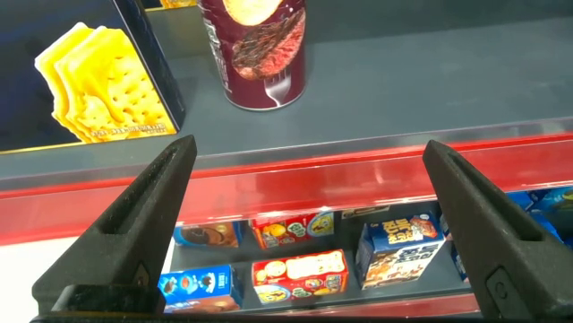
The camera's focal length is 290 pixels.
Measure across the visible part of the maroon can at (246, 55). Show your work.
Actual size ~ 6.0 cm
Edge pixels: (214, 55), (303, 55)
Size in pixels = 303 - 214 = 89 px
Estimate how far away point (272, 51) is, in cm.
18.3
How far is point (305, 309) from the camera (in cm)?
48.1
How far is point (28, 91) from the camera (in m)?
0.169
